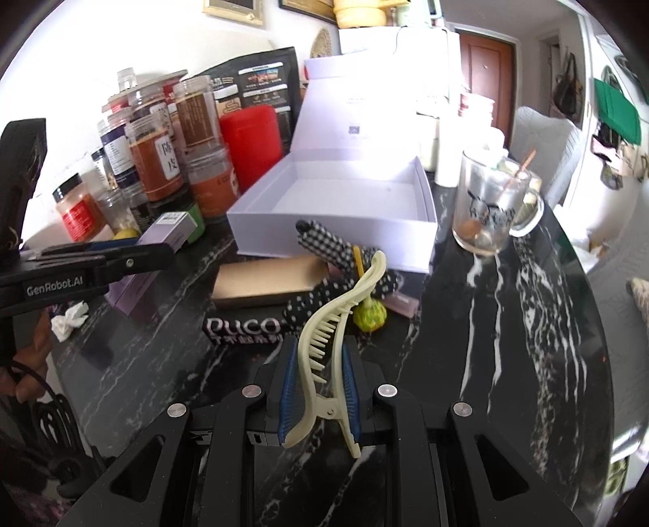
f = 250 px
**Question:** Depth estimate for the purple box at column 162, row 235, please. No need to be exact.
**Answer:** about 16cm

**Question:** Camera-to-white gift box at column 345, row 202 range? No need to be exact.
**Answer:** about 35cm

**Question:** Please identify which of the black PUCO box at column 243, row 328 and the point at column 390, row 197 is nearest the camera.
**Answer:** the black PUCO box at column 243, row 328

